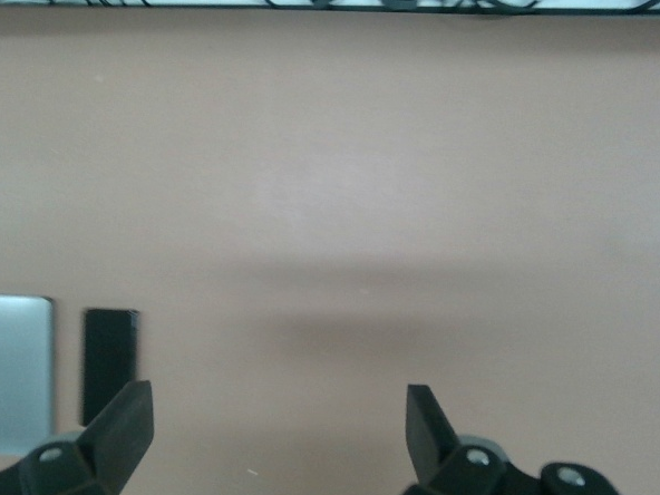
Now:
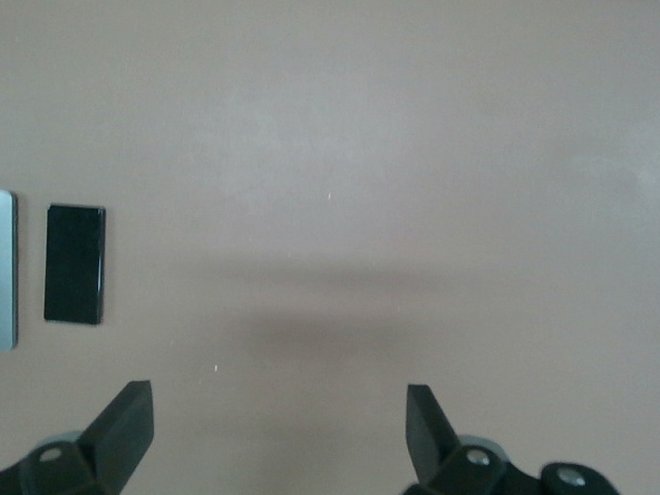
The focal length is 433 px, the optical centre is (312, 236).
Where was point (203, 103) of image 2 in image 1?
[231, 200]
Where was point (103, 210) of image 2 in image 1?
[137, 312]
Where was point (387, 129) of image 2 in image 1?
[420, 218]
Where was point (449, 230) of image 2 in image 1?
[493, 319]
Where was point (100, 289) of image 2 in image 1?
hidden
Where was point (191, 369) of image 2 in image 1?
[227, 470]
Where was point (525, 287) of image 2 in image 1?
[580, 377]
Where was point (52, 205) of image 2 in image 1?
[88, 309]
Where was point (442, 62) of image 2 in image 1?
[475, 146]
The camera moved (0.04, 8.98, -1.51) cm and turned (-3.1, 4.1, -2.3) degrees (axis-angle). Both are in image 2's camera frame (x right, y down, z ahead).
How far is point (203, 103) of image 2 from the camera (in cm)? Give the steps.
Same point in image 1: (231, 200)
Lens distortion: small
Corrected for the turn = (231, 200) rotated by (3.1, -4.1, 2.3) degrees = (200, 172)
Disparity in y = 172 - 103 = 69 px
Pixels from centre = 172 - 236 = -64 px
Depth = (focal length · move down - pixels from centre · move ahead) / disparity = (433 · 8.98 - (-64) · (-1.51)) / 69 = (3888.34 - 96.64) / 69 = 3791.7 / 69 = 55.0 cm
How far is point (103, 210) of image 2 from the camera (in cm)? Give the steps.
Same point in image 1: (137, 312)
Lens distortion: small
Corrected for the turn = (137, 312) rotated by (3.1, -4.1, 2.3) degrees = (99, 282)
Disparity in y = 282 - 210 = 72 px
Pixels from centre = 282 - 236 = 46 px
Depth = (focal length · move down - pixels from centre · move ahead) / disparity = (433 · 8.98 - 46 · (-1.51)) / 72 = (3888.34 - (-69.46)) / 72 = 3957.8 / 72 = 55.0 cm
